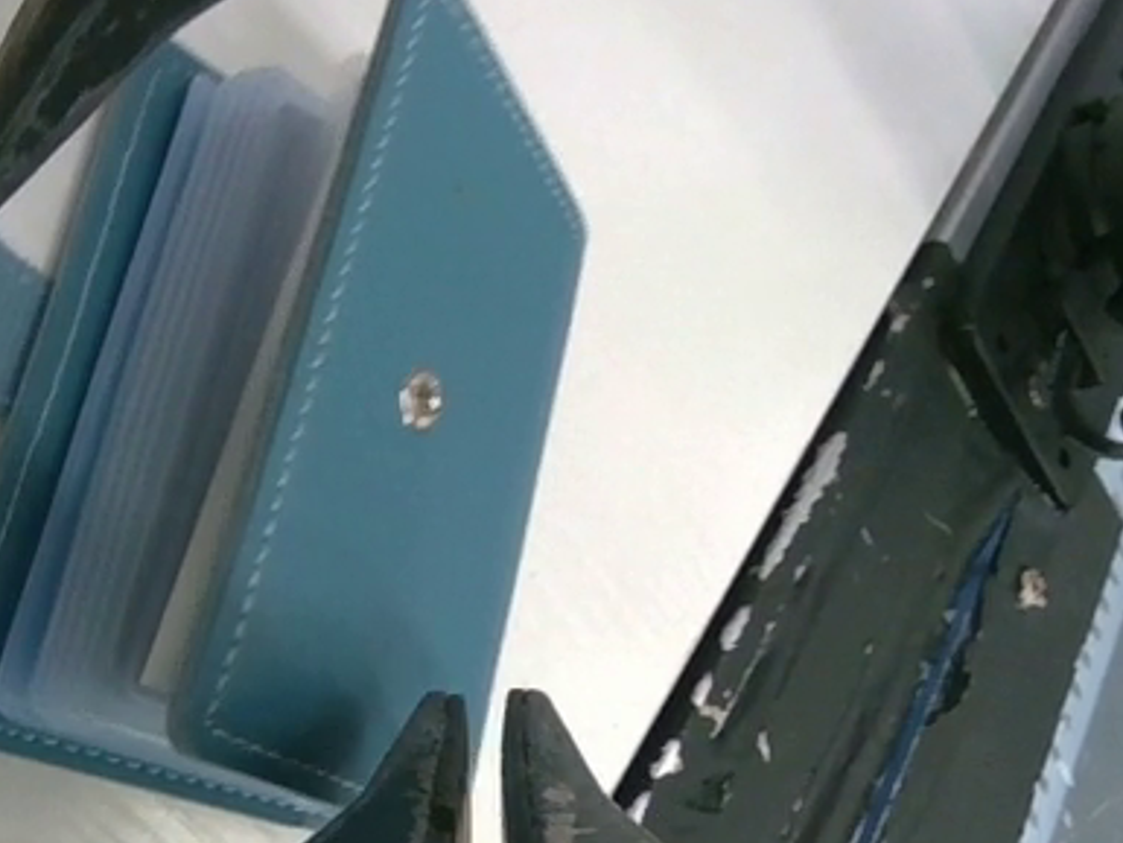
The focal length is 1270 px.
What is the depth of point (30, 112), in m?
0.11
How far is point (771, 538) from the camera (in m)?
0.27
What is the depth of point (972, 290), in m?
0.32
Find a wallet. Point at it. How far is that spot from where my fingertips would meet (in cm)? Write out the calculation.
Where the fingertips would meet: at (484, 722), depth: about 14.9 cm
Wallet: at (252, 500), depth: about 13.6 cm
Forward = object depth - fingertip depth = 13.6 - 14.9 = -1.3 cm
Right of the fingertips: about -2.5 cm
Down from the fingertips: about -2.5 cm
Distance = sqrt(forward^2 + right^2 + down^2) = sqrt((-1.3)^2 + (-2.5)^2 + (-2.5)^2) = 3.8 cm
